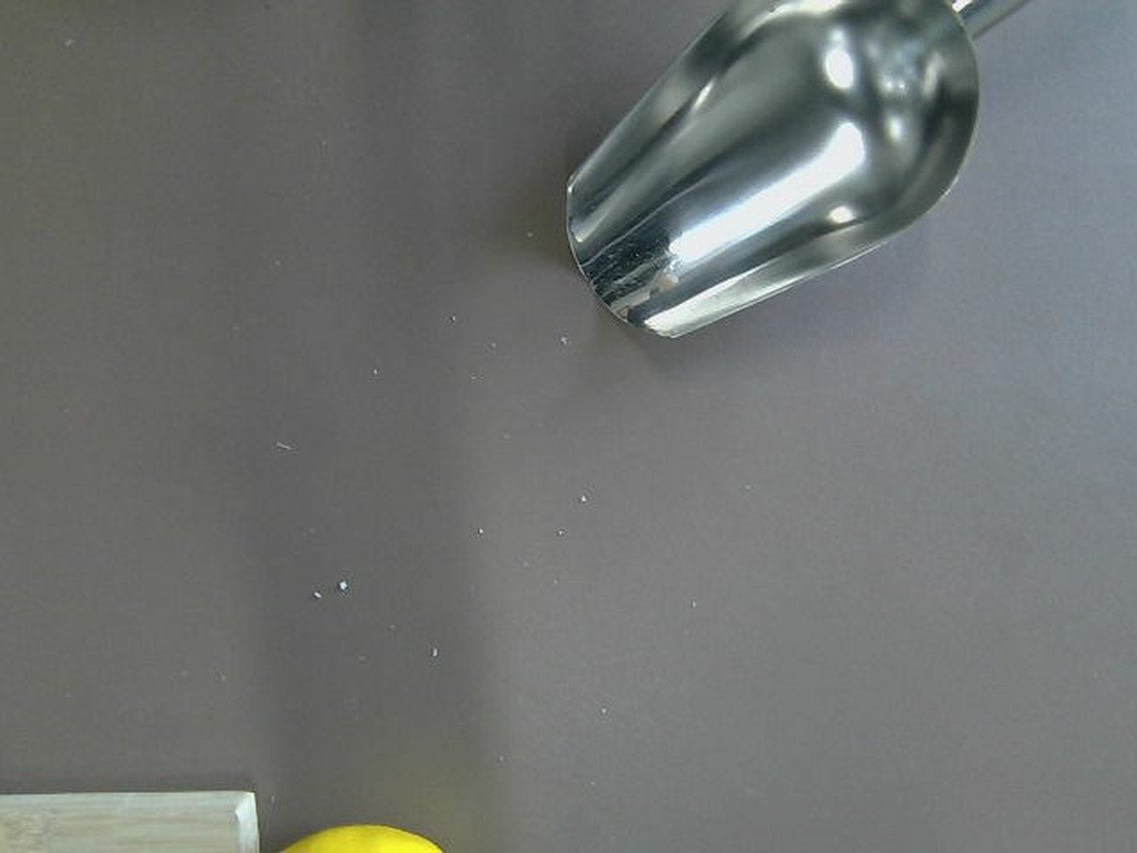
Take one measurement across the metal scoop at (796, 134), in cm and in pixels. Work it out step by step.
Actual span ≈ 9.7 cm
Endpoints: (698, 40), (896, 231)
Span in the image = √((896 - 698)² + (231 - 40)²) = 275 px
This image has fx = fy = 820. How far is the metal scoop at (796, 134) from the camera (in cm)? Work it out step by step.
Depth = focal length · actual span / span in the image = 820 · 9.7 / 275 = 28.9 cm
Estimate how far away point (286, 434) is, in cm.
32.6
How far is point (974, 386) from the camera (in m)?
0.322
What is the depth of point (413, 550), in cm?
32.9
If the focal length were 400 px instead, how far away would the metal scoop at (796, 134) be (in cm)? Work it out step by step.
Depth = focal length · actual span / span in the image = 400 · 9.7 / 275 = 14.1 cm
